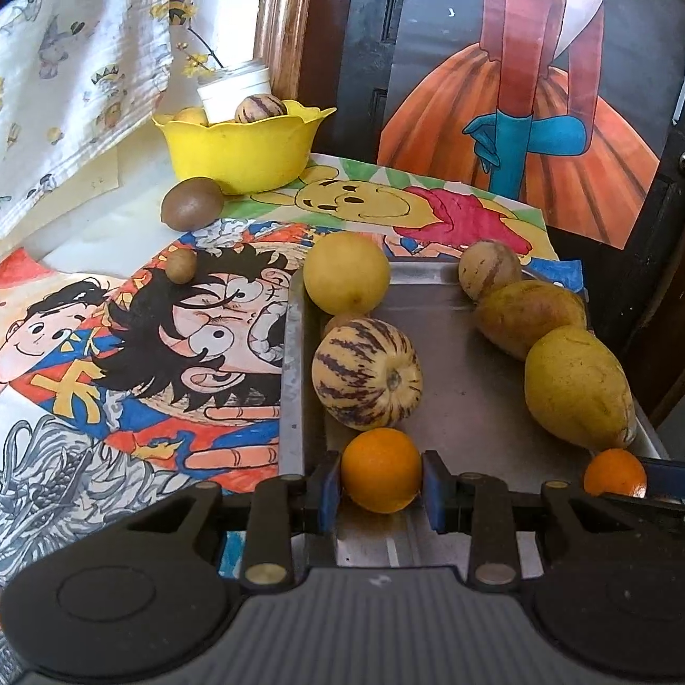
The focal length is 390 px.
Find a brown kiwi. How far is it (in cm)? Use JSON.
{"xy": [194, 203], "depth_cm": 30.6}
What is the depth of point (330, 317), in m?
0.246
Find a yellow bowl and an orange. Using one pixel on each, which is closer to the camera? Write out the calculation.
Yellow bowl: pixel (261, 155), depth: about 35.2 cm
Orange: pixel (381, 462), depth: about 13.4 cm
Compare the depths: 13.4 < 35.2
Closer: orange
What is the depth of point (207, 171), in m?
0.352
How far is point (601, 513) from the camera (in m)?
0.076
